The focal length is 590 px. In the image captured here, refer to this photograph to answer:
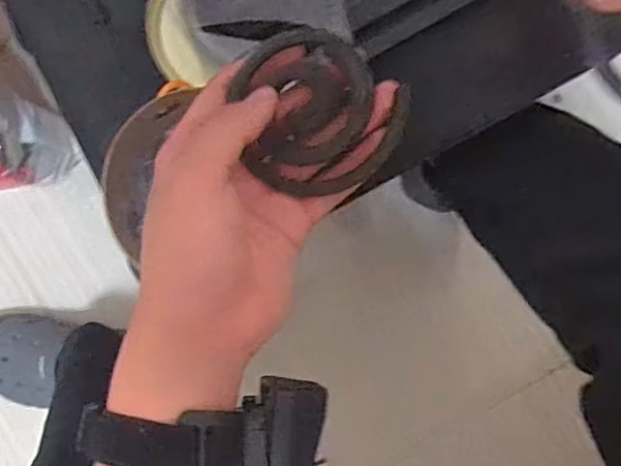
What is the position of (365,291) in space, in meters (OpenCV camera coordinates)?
(0.069, 0.077, 0.791)

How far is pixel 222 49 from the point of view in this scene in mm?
446

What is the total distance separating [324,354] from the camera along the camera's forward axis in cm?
75.8

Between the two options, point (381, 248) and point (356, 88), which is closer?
point (356, 88)

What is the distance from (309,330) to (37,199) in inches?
15.89

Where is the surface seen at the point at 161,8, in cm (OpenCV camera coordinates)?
(-12.1, -18.1, 47.4)

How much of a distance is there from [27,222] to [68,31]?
1.109 feet

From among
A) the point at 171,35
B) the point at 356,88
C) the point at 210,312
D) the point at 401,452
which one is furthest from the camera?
the point at 401,452

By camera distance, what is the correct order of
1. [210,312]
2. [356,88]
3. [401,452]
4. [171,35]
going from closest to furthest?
[210,312]
[356,88]
[171,35]
[401,452]

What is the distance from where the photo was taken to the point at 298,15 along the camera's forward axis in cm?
47.0

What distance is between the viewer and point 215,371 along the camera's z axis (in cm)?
25.7

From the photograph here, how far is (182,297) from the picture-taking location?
0.826 ft

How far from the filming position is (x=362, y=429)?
2.404 ft

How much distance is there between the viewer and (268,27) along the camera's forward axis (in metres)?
0.461

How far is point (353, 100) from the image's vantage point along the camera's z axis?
0.283 metres

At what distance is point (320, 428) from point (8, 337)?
22.05 inches

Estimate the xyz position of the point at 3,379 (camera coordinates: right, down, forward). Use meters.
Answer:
(-0.385, 0.184, 0.683)

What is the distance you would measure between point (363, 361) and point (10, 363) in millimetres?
450

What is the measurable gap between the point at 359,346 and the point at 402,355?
5.5 centimetres

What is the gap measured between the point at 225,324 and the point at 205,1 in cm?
29.1

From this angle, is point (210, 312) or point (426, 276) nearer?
point (210, 312)

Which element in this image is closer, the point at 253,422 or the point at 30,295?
the point at 253,422

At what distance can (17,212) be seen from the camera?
2.421 ft
